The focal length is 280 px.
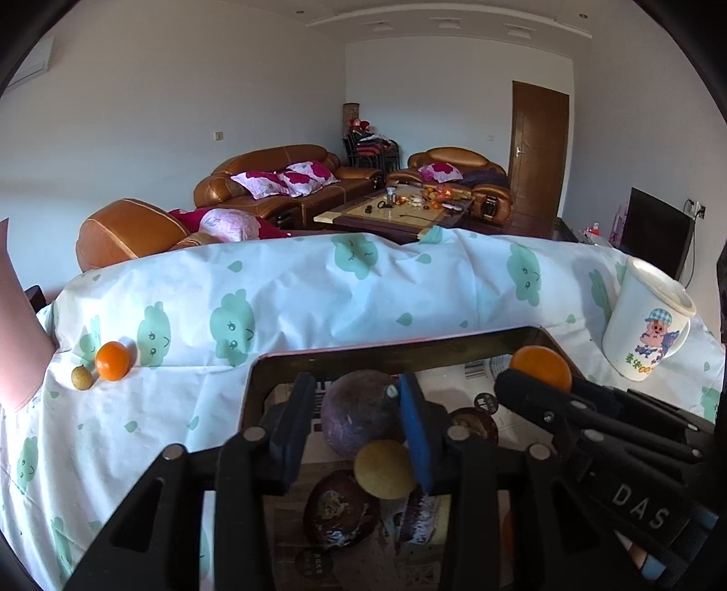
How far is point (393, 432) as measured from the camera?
0.398 ft

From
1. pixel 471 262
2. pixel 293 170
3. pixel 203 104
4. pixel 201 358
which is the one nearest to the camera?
pixel 201 358

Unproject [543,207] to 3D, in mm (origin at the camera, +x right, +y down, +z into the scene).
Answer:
(2869, -1593, 3322)

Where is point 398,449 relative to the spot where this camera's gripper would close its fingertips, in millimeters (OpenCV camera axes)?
(19, 26, -19)

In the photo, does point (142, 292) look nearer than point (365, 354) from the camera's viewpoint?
No

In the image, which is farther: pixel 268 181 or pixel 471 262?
pixel 268 181

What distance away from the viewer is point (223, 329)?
0.720ft

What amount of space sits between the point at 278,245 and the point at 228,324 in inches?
3.30

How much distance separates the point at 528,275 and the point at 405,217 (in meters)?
1.425

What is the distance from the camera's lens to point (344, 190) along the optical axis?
8.636 ft

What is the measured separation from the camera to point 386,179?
3.302 meters

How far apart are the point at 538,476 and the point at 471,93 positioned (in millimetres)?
4568

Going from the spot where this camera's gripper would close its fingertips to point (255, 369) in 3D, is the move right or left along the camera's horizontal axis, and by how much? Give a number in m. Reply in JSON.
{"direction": "left", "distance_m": 0.057}

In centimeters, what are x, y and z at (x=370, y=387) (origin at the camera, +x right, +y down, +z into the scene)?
(0.7, 3.8, 13.3)

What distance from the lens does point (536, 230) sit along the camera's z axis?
9.699 ft

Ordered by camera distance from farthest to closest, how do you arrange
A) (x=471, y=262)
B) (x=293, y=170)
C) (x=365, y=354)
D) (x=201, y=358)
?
(x=293, y=170)
(x=471, y=262)
(x=201, y=358)
(x=365, y=354)

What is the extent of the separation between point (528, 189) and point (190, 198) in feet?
14.341

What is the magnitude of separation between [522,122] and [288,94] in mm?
3266

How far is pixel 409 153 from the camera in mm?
3762

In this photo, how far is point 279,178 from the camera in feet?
7.433

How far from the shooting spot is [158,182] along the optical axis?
1733mm

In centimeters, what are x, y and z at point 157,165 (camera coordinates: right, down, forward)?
(-167.3, -123.3, 166.8)

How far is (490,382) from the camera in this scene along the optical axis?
0.185 metres

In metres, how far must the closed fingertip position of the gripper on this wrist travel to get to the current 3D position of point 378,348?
0.038

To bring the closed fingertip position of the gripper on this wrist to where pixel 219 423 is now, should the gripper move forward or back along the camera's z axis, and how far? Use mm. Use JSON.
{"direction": "forward", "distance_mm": 30}

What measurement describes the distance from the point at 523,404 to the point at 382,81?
482.7 cm

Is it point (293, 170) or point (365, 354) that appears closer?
point (365, 354)
